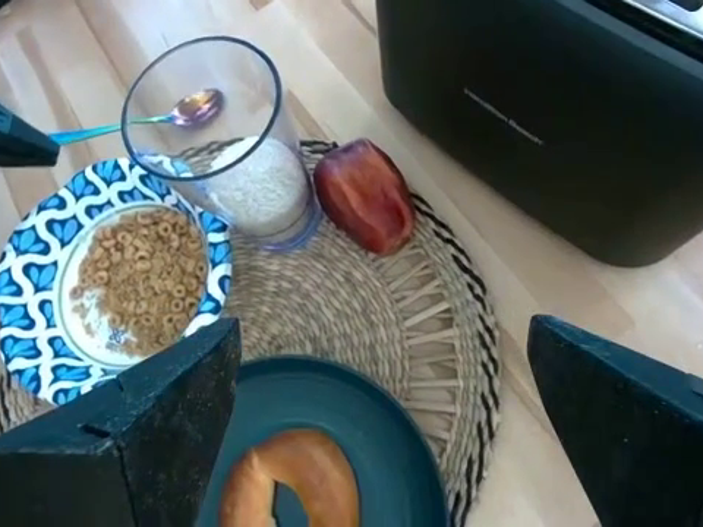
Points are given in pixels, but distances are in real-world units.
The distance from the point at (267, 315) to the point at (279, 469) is 4.3 in.
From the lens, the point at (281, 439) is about 12.5 in away.
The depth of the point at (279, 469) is 12.2 in.
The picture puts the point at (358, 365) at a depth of 13.4 in.
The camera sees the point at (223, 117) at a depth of 12.1 in.
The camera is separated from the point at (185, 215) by 14.8 in.
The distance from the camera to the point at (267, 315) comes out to 14.2 in.
